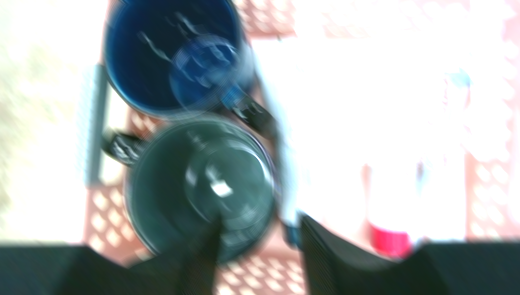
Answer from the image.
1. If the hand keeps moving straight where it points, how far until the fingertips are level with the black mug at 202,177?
About 7.0 cm.
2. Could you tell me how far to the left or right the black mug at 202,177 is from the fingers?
Left by 5.0 cm.
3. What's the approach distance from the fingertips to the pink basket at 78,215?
About 1.3 cm.
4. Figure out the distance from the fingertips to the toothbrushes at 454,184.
About 16.7 cm.
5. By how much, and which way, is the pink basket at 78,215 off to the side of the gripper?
Left by 11.5 cm.
